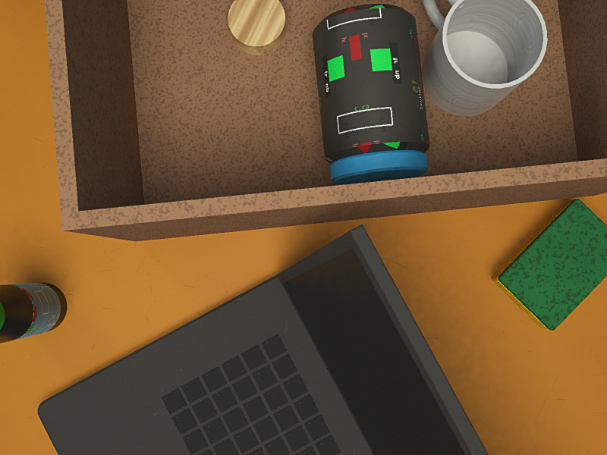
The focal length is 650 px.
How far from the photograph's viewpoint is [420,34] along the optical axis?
1.867 feet

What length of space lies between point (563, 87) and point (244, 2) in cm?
28.6

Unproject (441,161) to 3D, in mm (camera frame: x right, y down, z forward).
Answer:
(120, -57, 562)

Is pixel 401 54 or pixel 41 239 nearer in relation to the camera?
pixel 401 54

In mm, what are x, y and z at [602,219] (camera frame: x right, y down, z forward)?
(260, -7, 561)

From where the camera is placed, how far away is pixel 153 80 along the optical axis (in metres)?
0.568

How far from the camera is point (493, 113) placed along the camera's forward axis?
564mm

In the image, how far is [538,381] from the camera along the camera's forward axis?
0.553 meters

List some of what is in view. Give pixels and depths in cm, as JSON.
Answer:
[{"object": "jar", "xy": [371, 94], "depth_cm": 48.1}, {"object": "sponge", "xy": [557, 265], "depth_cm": 53.1}, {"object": "cylinder", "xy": [257, 25], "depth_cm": 54.6}]

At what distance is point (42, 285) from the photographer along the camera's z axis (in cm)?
53.6

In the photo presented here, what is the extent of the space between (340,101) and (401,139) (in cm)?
5.5

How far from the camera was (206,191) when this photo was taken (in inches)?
22.11

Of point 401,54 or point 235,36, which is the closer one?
point 401,54

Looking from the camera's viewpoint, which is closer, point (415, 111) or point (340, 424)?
point (415, 111)

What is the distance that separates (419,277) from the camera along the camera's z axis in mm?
559

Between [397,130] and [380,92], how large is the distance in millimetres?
31

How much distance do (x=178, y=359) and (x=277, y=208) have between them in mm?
214

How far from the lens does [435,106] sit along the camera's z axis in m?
0.565
